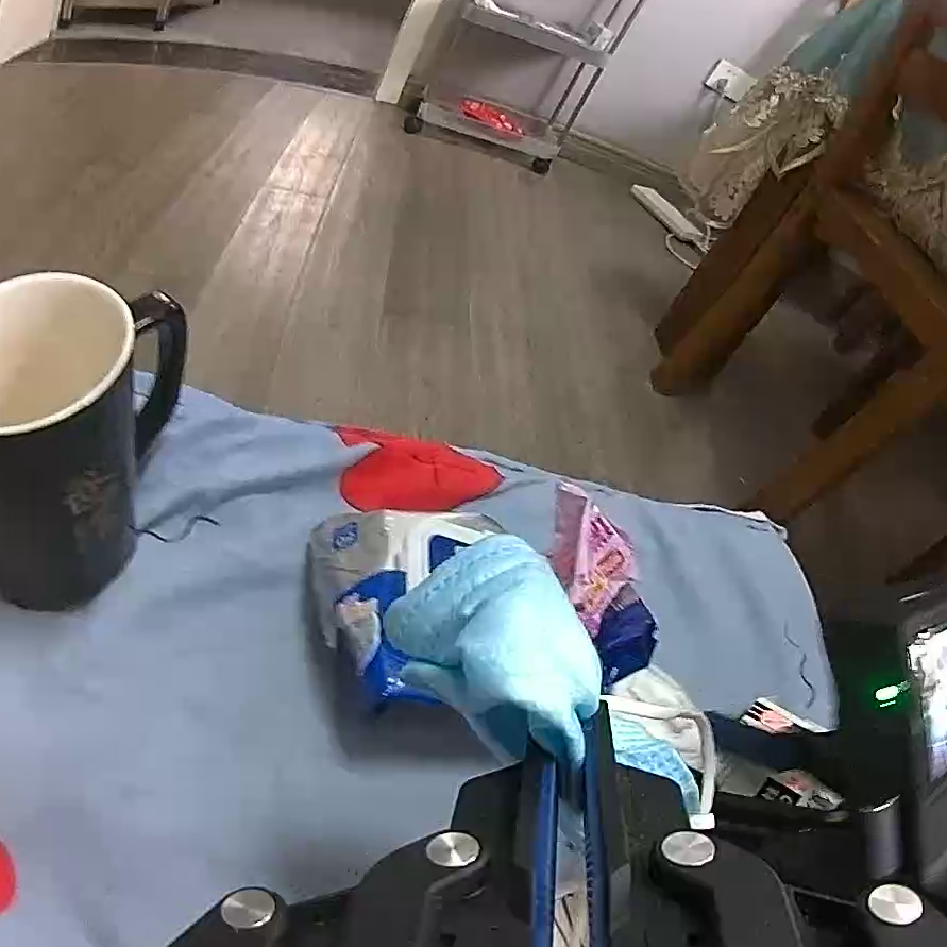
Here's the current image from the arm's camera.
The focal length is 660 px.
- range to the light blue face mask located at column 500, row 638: 11.1 cm
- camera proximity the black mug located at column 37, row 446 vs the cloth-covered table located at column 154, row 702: The black mug
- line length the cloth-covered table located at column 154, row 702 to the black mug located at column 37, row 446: 11.3 cm
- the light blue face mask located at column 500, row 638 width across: 4.1 cm
